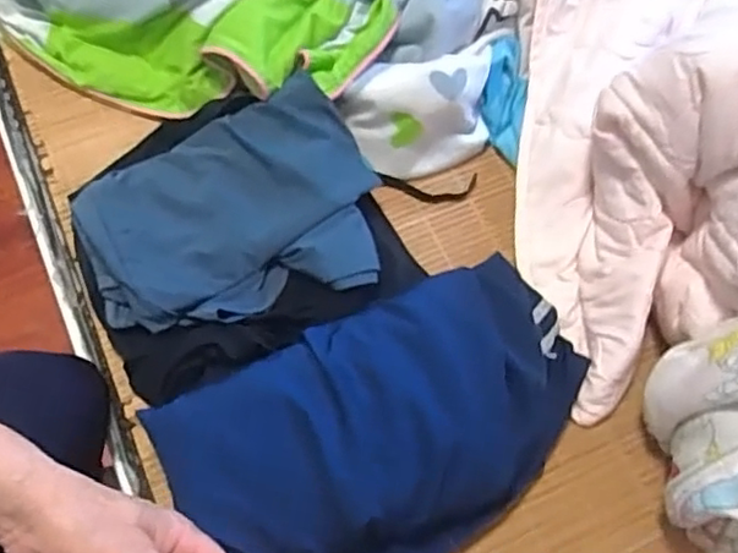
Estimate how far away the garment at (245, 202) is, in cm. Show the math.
Edges: (89, 272), (372, 169)
True size ~ 26.1 cm
Size in the image = sqrt((372 - 89)**2 + (272 - 169)**2) = 301 px
Focal length ~ 730 px
Distance from the camera = focal length * true size / size in the image = 730 * 26.1 / 301 = 63.3 cm
